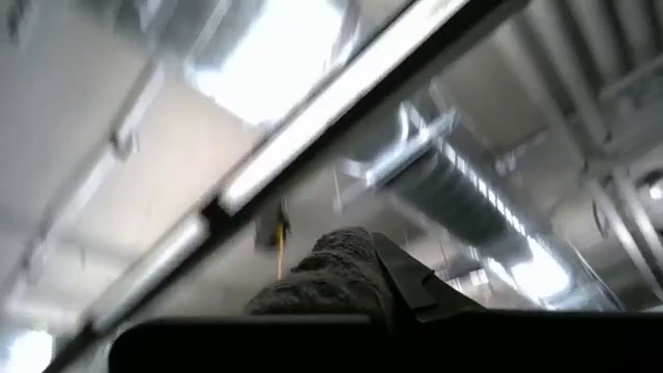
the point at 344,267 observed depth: 7.7 cm
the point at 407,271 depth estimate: 7.6 cm
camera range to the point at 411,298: 6.5 cm
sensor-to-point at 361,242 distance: 9.6 cm
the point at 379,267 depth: 8.1 cm
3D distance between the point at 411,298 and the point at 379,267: 1.7 cm
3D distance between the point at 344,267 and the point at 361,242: 1.9 cm
